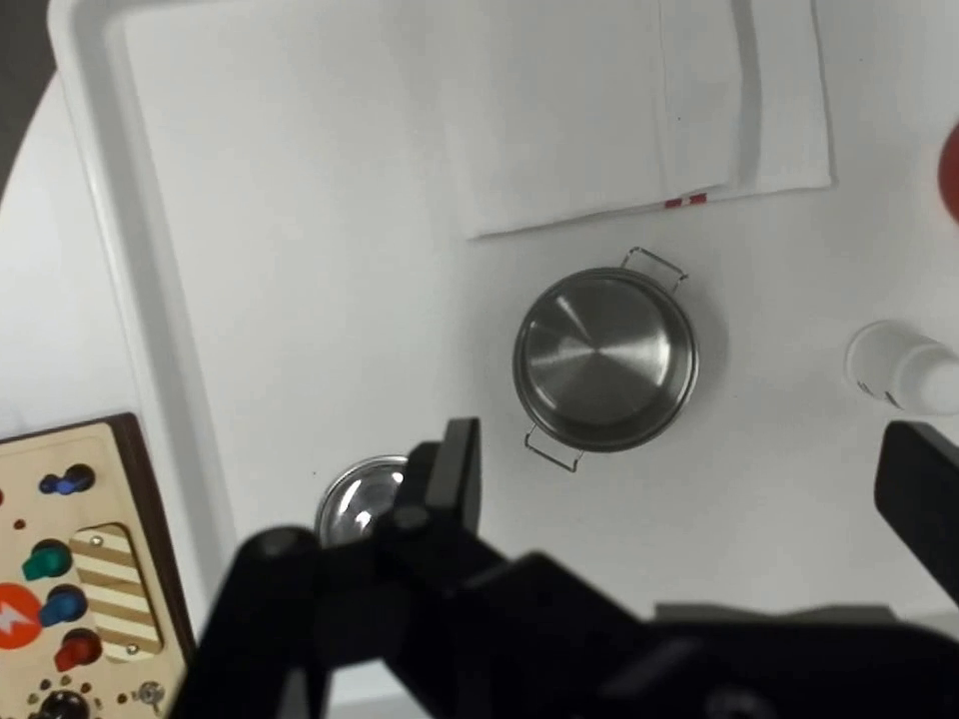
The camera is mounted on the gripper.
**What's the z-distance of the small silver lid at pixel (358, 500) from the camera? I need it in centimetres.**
43.5 cm

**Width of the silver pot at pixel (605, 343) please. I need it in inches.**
4.1 in

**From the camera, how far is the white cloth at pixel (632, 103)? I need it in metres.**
0.393 m

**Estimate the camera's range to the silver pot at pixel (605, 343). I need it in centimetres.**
41.8 cm

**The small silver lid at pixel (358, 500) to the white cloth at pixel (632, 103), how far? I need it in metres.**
0.275 m

